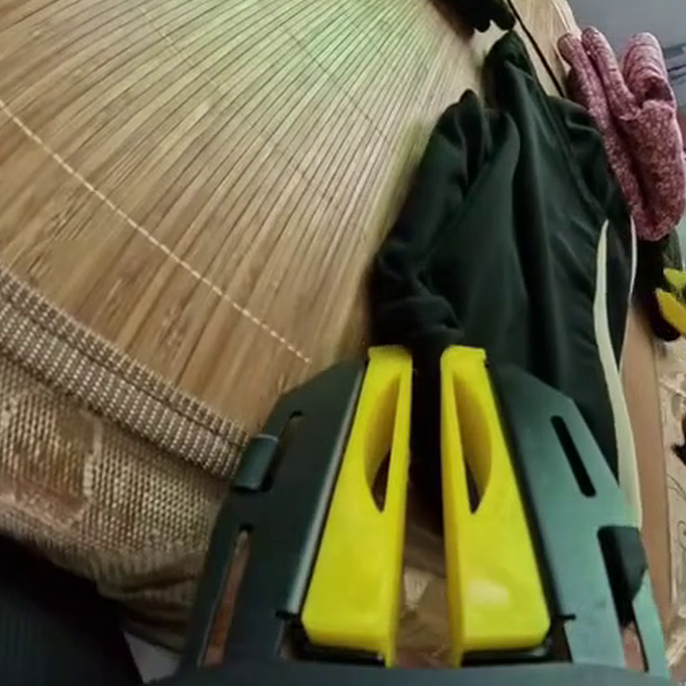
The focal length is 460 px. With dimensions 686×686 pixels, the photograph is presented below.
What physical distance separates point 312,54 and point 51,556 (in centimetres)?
31.5

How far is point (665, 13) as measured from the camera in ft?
6.65

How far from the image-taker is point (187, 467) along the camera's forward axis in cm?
16.5

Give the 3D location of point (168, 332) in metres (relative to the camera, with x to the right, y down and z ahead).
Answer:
(-0.067, -0.004, 0.170)

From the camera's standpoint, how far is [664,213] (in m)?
0.87

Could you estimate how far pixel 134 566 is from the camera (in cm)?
15.6

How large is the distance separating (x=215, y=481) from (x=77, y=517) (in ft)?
0.18

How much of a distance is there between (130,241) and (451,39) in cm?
50.1

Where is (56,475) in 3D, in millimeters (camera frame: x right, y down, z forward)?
(-98, 43, 137)

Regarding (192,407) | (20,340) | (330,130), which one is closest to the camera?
(20,340)

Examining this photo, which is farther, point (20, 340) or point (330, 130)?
point (330, 130)

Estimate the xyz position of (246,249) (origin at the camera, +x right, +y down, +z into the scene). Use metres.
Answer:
(-0.045, -0.042, 0.206)

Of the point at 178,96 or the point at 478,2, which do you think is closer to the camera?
the point at 178,96

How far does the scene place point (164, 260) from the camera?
17.5cm

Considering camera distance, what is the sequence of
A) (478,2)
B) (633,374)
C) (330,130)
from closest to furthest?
(330,130)
(478,2)
(633,374)

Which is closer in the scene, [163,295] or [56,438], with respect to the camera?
[56,438]

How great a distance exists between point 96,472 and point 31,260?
0.07m

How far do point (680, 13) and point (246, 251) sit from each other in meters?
3.53

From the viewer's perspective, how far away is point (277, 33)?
25.7cm

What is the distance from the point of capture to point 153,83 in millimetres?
186

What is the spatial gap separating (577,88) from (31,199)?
1.12 metres

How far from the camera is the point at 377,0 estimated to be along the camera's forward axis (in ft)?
1.22

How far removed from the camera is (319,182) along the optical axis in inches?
10.01
